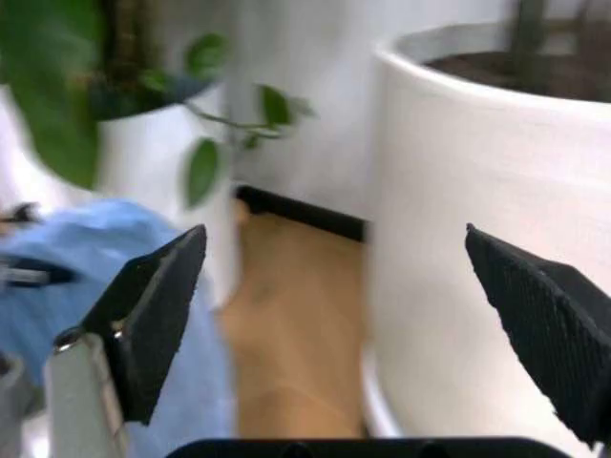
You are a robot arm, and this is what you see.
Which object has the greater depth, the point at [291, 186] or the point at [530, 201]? Probably the point at [291, 186].
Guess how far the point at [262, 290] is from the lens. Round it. It's about 85 centimetres away.
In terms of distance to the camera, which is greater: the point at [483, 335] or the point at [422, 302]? The point at [422, 302] is deeper.
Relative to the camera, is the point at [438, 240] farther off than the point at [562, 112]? yes
